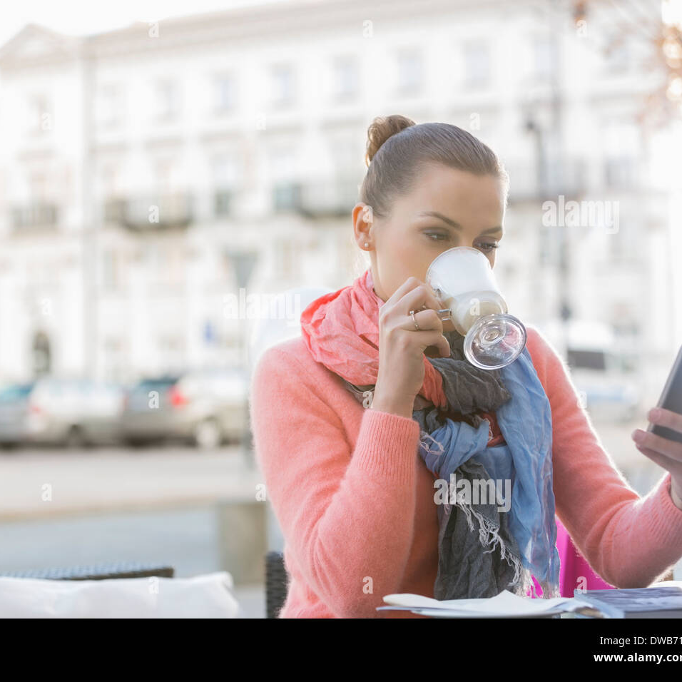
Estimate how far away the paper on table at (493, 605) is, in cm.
142.5
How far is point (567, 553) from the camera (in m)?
2.080
